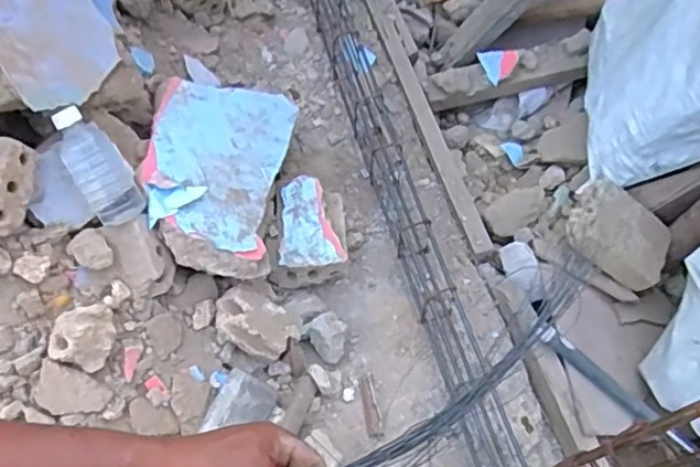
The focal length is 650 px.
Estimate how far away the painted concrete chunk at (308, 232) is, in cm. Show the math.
Edge pixels: (308, 175), (296, 289)
Real size: about 27.8 cm
Size in the image = sqrt((308 - 296)^2 + (289 - 175)^2) = 115 px
Distance from the camera = focal length * real size / size in the image = 650 * 27.8 / 115 = 157.1 cm
